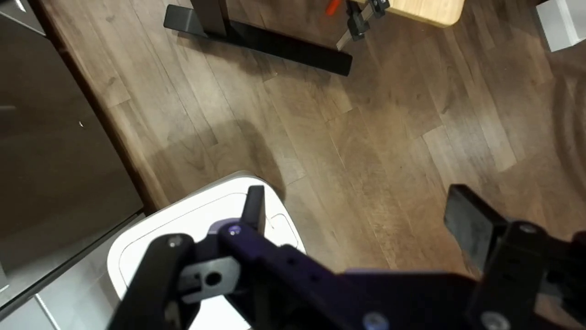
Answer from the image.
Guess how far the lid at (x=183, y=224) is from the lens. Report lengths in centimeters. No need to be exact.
~71 centimeters

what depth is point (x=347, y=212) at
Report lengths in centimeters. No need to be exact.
~137 centimeters

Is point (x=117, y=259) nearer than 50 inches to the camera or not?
Yes

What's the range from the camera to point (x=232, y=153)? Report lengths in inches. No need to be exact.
~51 inches

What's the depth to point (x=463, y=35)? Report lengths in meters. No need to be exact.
~1.37 meters

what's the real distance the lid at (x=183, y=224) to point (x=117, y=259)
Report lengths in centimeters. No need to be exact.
~15 centimeters

